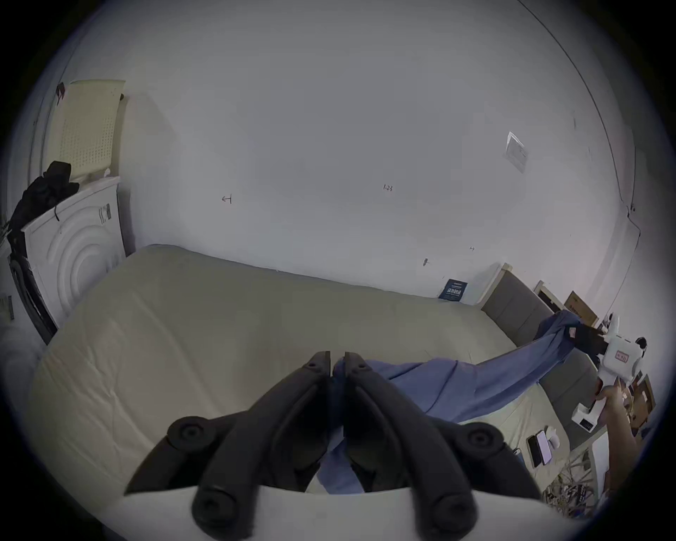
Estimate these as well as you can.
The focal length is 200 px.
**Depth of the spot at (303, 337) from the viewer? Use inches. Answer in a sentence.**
The spot at (303, 337) appears at a camera distance of 22.9 in.

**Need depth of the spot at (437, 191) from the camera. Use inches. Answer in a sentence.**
Looking through the camera, the spot at (437, 191) is about 30.7 in away.

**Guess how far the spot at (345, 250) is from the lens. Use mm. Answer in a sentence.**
The spot at (345, 250) sits 888 mm from the camera.

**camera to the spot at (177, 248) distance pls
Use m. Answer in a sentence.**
The spot at (177, 248) lies at roughly 0.748 m from the camera.

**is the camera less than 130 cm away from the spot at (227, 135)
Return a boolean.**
true

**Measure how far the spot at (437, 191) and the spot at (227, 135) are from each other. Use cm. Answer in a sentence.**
Between the spot at (437, 191) and the spot at (227, 135), the distance is 91.1 cm.

